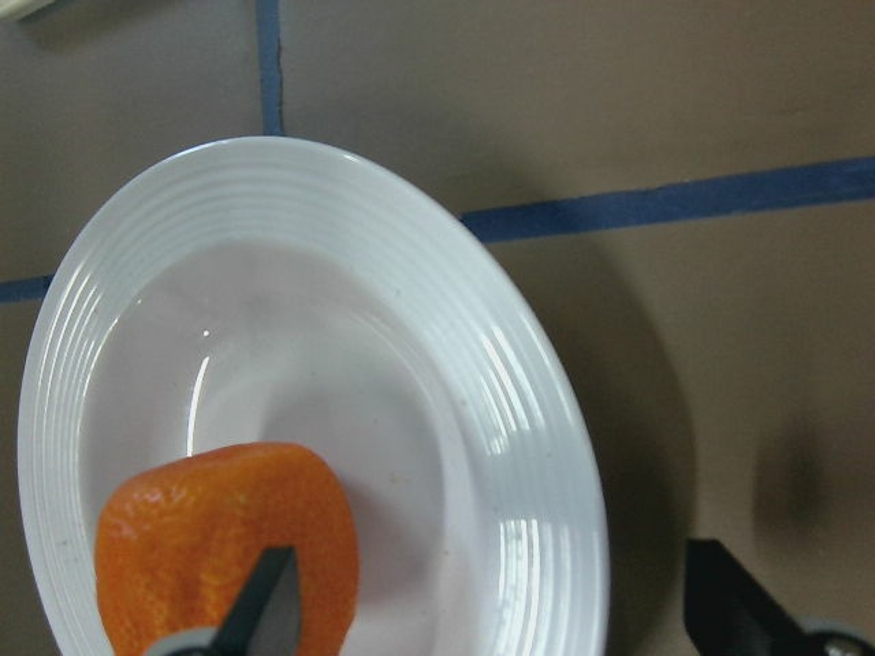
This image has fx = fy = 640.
The sideways and vertical offset from the gripper's axis to the orange at column 183, row 529 is 7.7 cm left and 0.6 cm up.
For the fingertips to be even with the white round plate at column 265, row 290, the arm must advance 5.3 cm.
The gripper's vertical error to the white round plate at column 265, row 290, expressed in its own frame, is 6.4 cm up.
